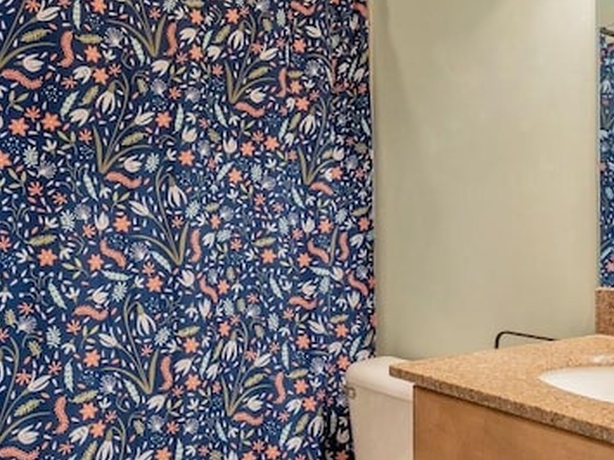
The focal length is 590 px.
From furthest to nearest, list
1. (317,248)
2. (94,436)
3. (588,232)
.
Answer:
1. (317,248)
2. (94,436)
3. (588,232)

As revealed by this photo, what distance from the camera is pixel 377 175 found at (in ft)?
6.03

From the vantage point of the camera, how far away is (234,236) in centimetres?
159

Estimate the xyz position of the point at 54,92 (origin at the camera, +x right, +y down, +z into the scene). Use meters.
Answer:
(-0.58, -0.31, 1.43)

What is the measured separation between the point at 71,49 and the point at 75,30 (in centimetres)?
5

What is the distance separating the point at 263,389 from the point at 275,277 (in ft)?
1.02

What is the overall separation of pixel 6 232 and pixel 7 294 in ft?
0.46

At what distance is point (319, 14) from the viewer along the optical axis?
1.74 metres

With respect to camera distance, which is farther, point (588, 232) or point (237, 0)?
point (237, 0)

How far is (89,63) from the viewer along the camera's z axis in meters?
1.46

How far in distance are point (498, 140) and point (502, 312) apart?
1.39 ft

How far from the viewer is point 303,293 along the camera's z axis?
168 centimetres

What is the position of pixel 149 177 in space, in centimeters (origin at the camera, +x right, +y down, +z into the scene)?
(-38, -13, 150)

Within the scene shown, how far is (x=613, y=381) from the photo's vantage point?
37.1 inches

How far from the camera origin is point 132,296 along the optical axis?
147 centimetres

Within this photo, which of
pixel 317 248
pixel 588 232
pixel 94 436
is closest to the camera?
pixel 588 232

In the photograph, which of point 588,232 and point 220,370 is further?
point 220,370

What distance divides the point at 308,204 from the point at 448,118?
460mm

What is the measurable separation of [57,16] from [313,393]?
1.15 meters

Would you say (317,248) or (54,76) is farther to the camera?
(317,248)

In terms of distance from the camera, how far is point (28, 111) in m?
1.41

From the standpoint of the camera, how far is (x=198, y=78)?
1.56m

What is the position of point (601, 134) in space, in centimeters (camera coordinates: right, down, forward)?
(62, -20, 120)
